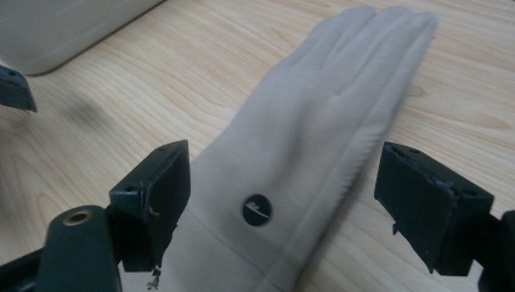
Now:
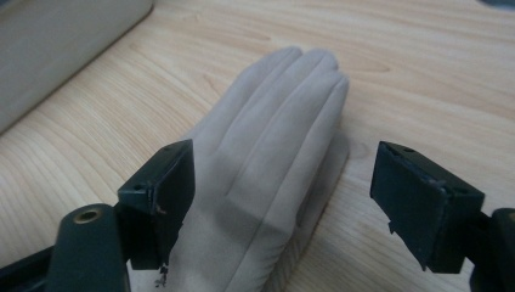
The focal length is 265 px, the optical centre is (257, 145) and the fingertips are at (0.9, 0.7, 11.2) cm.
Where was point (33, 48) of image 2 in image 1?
out of view
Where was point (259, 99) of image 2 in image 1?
[340, 49]
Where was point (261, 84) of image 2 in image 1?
[340, 39]
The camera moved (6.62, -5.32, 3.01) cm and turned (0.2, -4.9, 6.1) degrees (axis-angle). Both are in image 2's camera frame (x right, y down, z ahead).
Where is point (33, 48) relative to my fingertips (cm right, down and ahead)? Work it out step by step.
Match in image 1: out of view, so can't triangulate
Depth ≈ 22.9 cm
Right of the camera ≈ -19.5 cm
Down from the camera ≈ -8.5 cm
Offset = (right, down, depth) − fingertips = (-19.5, -8.5, 22.9) − (0.9, 0.7, 11.2) = (-20.4, -9.2, 11.7) cm
Between the fingers? no
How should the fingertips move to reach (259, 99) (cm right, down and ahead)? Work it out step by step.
Match in image 1: (340, 49)
Lens distortion: small
Without the rotation = (340, 49) rotated by (-0.2, 4.9, -6.1) degrees = (354, 37)
Shift in x = 354 − 259 = 95 px
Pixels from centre = 354 − 257 = 97 px
Depth = (focal length × move right − pixels from centre × move ahead) / shift = (265 × 6.62 − 97 × 3.01) / 95 = (1754.3 − 291.97) / 95 = 1462.33 / 95 = 15.4 cm
Right of the camera = (x − centre x) × depth / focal length = (259 − 257) × 15.4 / 265 = 0.1 cm
Down from the camera = (y − centre y) × depth / focal length = (99 − 145) × 15.4 / 265 = -2.7 cm
Offset = (right, down, depth) − fingertips = (0.1, -2.7, 15.4) − (0.9, 0.7, 11.2) = (-0.8, -3.4, 4.2) cm
Between the fingers? no
